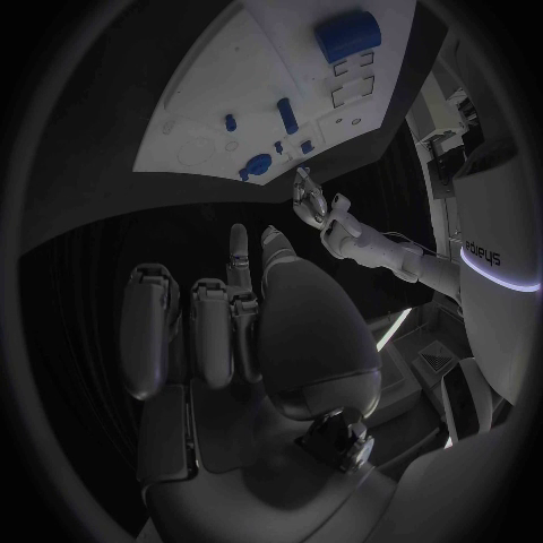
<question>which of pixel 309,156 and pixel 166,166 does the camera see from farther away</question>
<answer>Pixel 309,156 is the more distant one.</answer>
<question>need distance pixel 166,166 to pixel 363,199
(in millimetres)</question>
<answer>Just about 1395 millimetres.</answer>
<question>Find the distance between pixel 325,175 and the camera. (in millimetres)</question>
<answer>It's roughly 643 millimetres from the lens.</answer>
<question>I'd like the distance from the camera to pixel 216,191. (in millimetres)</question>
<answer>It's 390 millimetres away.</answer>
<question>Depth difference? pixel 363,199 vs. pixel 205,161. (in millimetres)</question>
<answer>Roughly 875 millimetres farther from the camera.</answer>
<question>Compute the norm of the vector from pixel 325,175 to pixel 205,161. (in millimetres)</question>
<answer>597 millimetres or so.</answer>
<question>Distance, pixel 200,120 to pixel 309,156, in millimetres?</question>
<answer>Around 336 millimetres, point to point.</answer>
